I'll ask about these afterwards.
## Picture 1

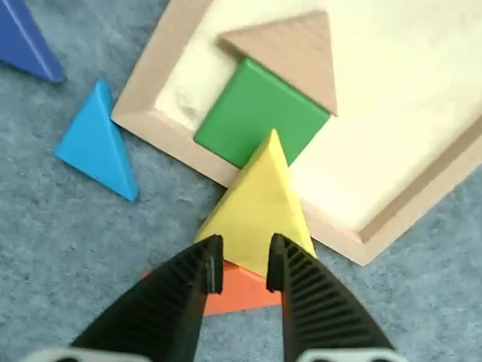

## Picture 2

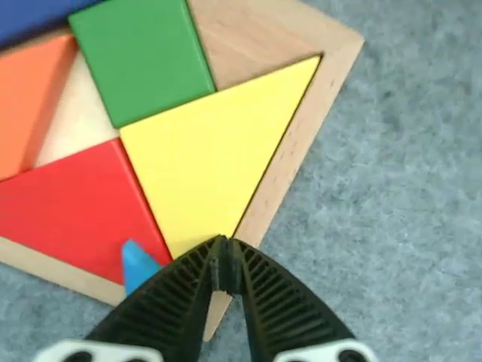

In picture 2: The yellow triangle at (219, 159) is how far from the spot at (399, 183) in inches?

2.6 inches.

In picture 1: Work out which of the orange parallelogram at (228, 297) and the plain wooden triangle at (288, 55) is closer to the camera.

The plain wooden triangle.

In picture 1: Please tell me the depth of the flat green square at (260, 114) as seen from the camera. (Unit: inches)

4.9 inches.

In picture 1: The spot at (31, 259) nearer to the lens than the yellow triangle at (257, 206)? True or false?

False.

